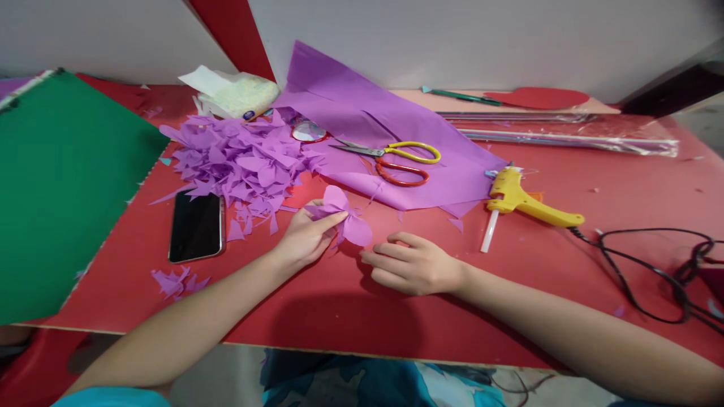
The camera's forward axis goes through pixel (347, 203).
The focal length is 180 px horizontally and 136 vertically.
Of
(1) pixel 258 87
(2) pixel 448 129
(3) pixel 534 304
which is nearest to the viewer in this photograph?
(3) pixel 534 304

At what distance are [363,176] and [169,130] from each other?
1.169 ft

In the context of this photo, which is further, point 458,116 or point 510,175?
point 458,116

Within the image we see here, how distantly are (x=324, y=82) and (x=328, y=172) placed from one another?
0.280 meters

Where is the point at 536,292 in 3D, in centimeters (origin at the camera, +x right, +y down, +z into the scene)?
(18.8, 11.8, 17.8)

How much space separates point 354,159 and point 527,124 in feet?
1.046

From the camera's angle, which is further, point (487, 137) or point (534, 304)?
point (487, 137)

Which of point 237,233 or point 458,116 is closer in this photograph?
point 237,233

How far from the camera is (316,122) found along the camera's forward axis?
33.6 centimetres

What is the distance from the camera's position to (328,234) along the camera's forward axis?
0.242 meters

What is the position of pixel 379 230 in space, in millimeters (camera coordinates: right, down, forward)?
(48, 53, 266)

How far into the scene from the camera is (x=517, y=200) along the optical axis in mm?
256

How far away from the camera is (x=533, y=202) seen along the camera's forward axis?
0.254 m

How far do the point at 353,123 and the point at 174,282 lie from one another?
421 millimetres

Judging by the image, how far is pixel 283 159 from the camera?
11.31 inches

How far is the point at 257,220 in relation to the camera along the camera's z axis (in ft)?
0.913

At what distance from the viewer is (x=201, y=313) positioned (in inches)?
7.16

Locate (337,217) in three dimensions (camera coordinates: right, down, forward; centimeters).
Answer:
(-1.1, 2.2, 21.0)

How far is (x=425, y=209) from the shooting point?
0.276m

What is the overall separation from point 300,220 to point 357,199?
10.7 cm

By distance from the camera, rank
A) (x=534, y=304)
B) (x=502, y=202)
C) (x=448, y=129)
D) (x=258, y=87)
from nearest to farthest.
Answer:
(x=534, y=304) < (x=502, y=202) < (x=448, y=129) < (x=258, y=87)

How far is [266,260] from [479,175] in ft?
1.176

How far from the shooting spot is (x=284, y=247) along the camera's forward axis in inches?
7.94
